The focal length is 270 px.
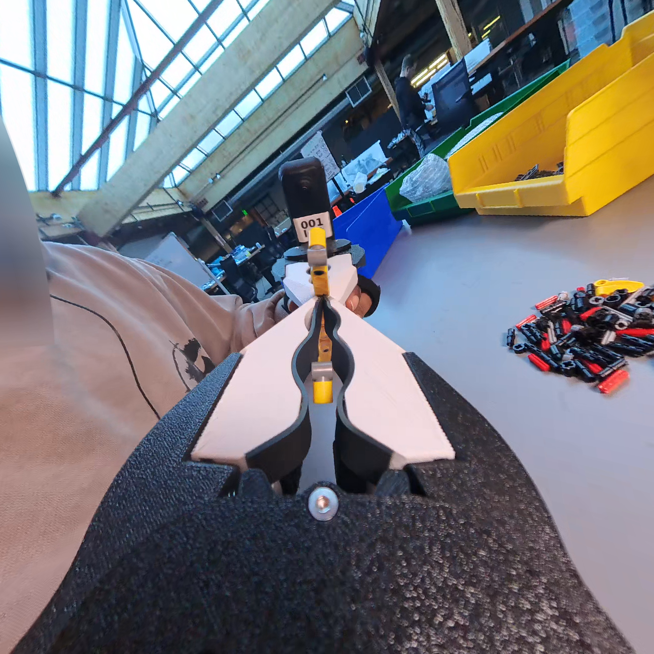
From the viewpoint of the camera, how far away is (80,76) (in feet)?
13.719

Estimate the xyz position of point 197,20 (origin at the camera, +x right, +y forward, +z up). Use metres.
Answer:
(-1.876, 3.972, 4.430)

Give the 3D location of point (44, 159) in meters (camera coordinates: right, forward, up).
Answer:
(-4.561, 4.430, 2.708)

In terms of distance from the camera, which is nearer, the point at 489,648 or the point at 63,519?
the point at 489,648

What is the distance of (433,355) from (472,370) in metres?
0.044

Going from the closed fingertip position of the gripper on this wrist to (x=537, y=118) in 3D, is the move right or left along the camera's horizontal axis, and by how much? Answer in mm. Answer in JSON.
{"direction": "right", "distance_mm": 310}

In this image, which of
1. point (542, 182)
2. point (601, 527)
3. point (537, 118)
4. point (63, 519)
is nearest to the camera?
point (601, 527)

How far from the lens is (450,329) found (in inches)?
10.65

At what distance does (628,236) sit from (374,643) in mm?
328

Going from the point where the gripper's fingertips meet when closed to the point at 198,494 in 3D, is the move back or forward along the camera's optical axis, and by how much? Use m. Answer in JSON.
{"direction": "back", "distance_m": 0.096}

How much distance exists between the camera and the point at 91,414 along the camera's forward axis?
0.713ft

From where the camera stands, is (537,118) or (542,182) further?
(537,118)

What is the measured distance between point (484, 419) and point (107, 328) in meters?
0.333

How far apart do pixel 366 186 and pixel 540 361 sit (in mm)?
2697

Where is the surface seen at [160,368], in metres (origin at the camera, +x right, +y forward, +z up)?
(-0.176, 0.290, -0.043)

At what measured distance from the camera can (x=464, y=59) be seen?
2864 mm

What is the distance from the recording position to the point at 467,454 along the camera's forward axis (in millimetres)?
64

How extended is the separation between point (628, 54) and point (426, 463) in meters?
0.655

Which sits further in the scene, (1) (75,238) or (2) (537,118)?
(1) (75,238)

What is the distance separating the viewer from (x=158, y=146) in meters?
4.704

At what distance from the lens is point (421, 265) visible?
43.4cm

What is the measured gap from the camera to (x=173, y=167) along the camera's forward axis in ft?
16.186

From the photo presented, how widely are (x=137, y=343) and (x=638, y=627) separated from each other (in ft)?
1.216

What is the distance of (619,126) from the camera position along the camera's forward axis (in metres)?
0.238

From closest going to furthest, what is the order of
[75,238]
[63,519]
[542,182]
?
1. [63,519]
2. [542,182]
3. [75,238]

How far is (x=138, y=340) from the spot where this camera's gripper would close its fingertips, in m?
0.245

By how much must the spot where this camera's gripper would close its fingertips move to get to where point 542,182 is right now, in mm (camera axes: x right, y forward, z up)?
(218, 124, 132)
